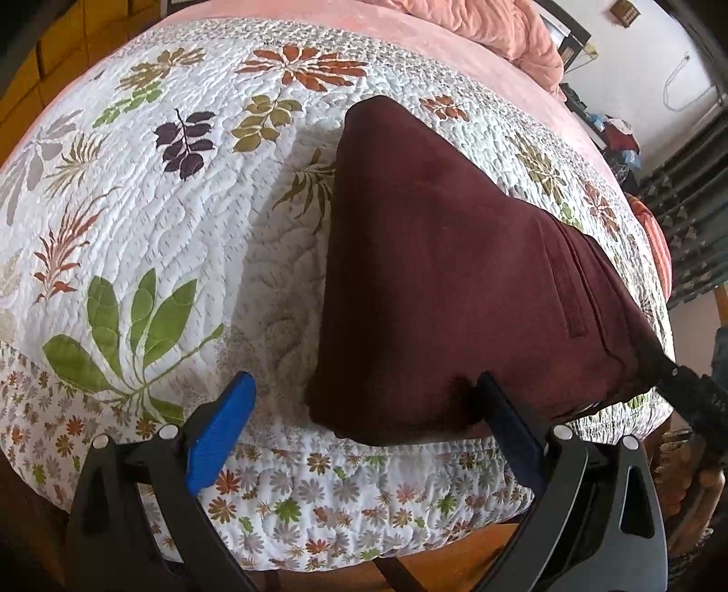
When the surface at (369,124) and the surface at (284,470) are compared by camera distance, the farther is the surface at (369,124).
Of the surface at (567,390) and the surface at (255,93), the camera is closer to the surface at (567,390).
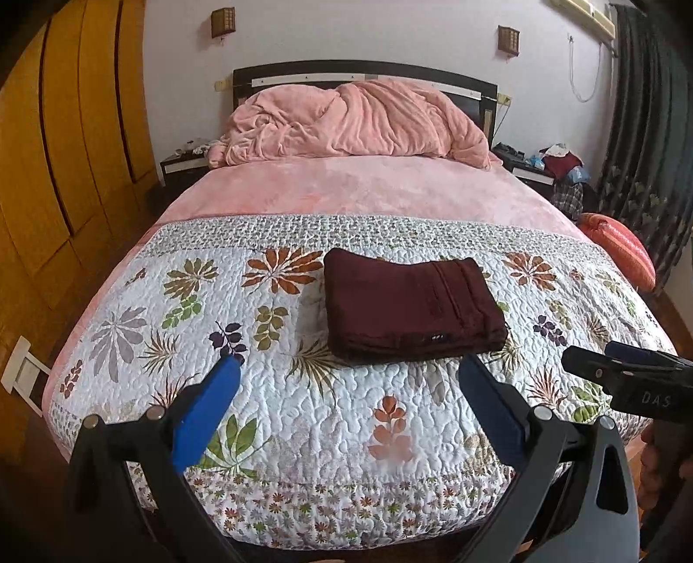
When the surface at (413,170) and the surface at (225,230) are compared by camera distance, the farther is the surface at (413,170).
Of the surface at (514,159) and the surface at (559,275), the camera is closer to the surface at (559,275).
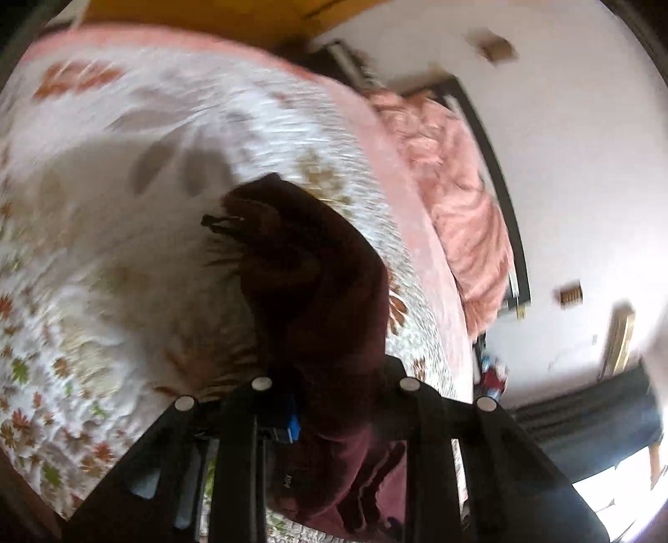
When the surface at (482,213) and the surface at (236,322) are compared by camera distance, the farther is the surface at (482,213).
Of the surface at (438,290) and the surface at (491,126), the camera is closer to the surface at (438,290).
